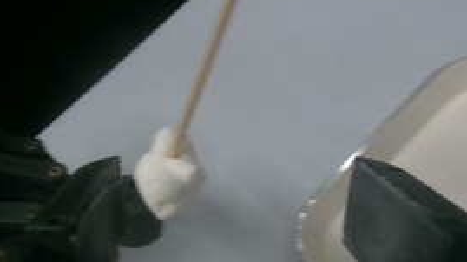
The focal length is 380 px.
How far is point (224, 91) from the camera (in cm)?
31.6
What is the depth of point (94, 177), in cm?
8.6
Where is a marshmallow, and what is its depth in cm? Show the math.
Position in the image: (171, 183)
Opposite edges: (143, 197), (192, 148)
Apparent size = sqrt((192 - 143)**2 + (197 - 148)**2) = 69 px
Physical size ~ 2.6 cm
Depth = focal length * physical size / apparent size = 380 * 2.6 / 69 = 14.3 cm
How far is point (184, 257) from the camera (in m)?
0.23
